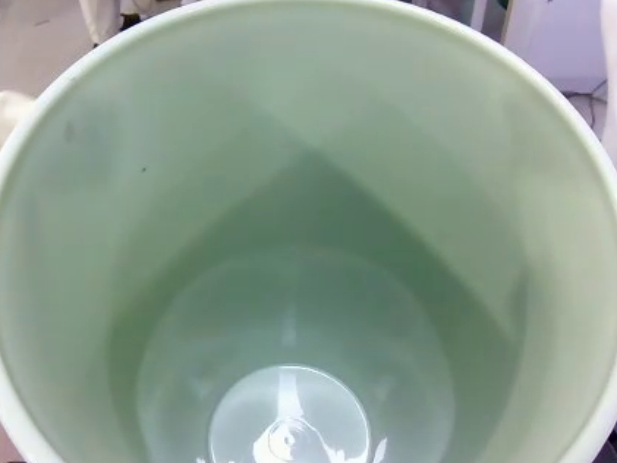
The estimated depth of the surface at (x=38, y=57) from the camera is 234.7cm.
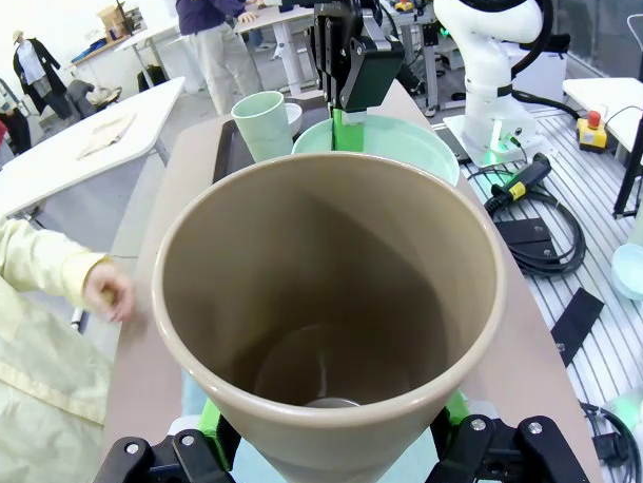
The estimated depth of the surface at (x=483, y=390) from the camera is 37.6cm.
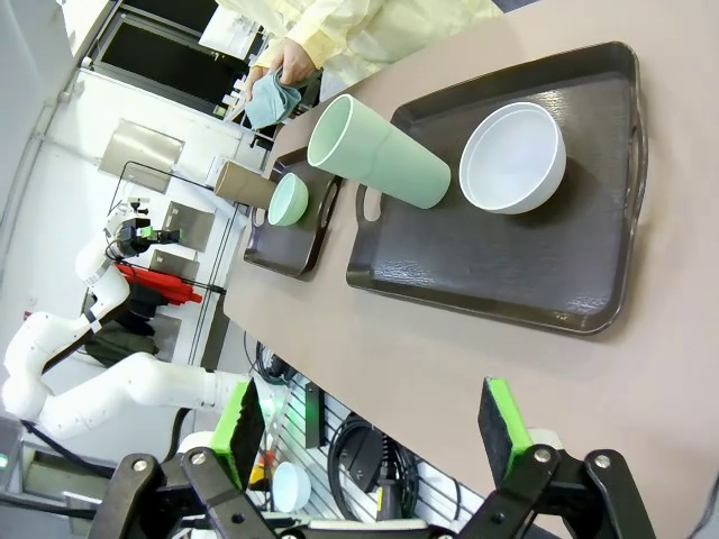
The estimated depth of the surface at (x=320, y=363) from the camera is 62.7cm.
